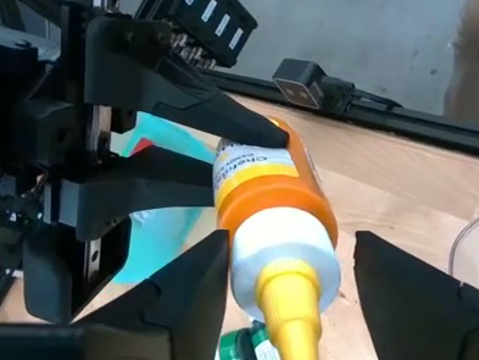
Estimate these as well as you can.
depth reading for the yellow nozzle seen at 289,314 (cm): 9
